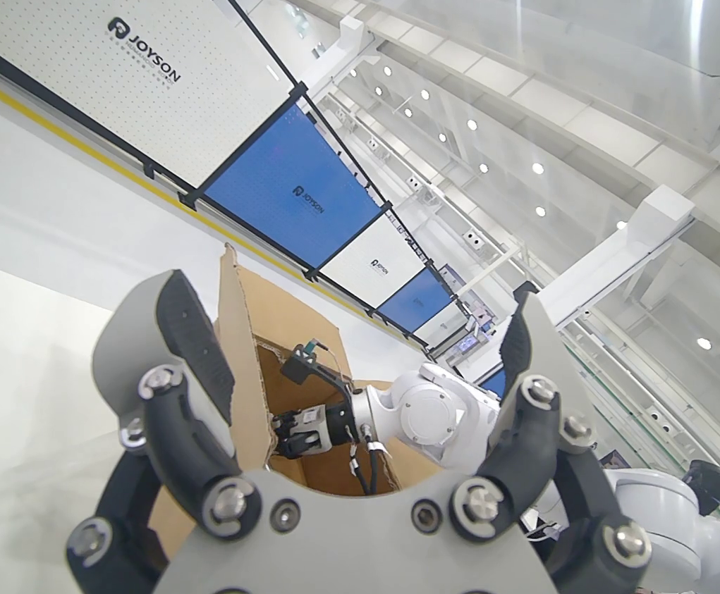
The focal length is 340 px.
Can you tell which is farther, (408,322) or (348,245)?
(408,322)

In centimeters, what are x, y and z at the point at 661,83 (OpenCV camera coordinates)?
(569.7, -402.8, 573.1)

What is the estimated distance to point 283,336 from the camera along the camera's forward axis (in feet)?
1.712

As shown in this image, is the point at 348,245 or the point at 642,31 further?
the point at 642,31

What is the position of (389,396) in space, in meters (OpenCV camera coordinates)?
(0.041, 0.135, 0.464)

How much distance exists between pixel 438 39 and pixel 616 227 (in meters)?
6.895

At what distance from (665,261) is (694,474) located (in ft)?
26.170

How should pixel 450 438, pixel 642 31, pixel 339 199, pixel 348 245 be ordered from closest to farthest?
1. pixel 450 438
2. pixel 339 199
3. pixel 348 245
4. pixel 642 31

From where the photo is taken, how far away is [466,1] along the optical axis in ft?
24.488

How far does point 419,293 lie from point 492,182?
664.1 cm

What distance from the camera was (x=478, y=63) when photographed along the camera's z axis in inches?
328.10

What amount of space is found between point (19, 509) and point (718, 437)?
11575mm

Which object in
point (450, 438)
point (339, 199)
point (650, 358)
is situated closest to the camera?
point (450, 438)

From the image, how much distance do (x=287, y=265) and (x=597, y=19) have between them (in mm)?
7692

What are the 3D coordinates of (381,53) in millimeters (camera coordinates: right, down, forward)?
(647, -7345, 9614)

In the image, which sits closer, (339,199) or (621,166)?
(339,199)

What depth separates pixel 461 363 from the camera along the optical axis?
312.25 inches

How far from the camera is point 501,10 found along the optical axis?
711.4cm

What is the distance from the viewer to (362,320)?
4.275m

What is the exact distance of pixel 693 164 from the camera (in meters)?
5.993

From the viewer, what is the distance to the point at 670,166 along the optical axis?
6157 millimetres

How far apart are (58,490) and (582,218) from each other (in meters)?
10.067

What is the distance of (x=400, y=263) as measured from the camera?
163.88 inches
